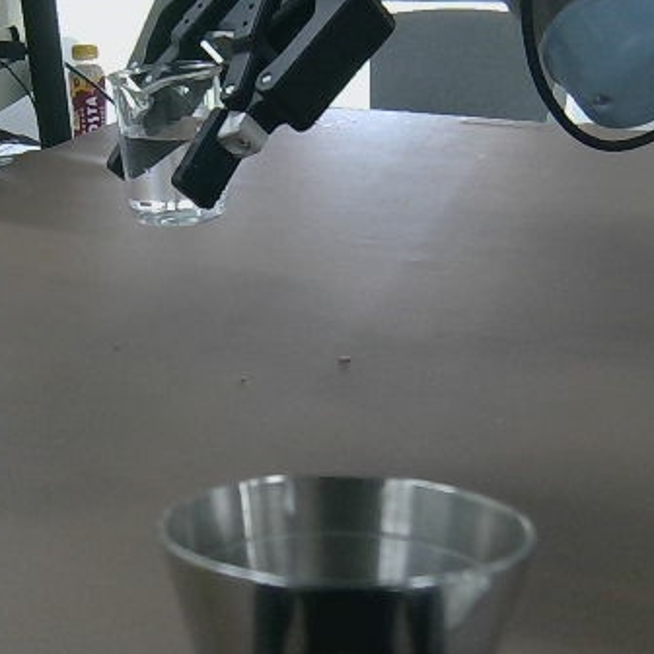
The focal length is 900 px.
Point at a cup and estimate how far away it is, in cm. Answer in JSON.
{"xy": [164, 102], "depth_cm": 36.5}
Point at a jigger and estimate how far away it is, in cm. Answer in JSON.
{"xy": [345, 602], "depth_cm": 12.1}
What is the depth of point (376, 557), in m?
0.153
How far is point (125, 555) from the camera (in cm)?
40.5
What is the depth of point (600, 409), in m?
0.517
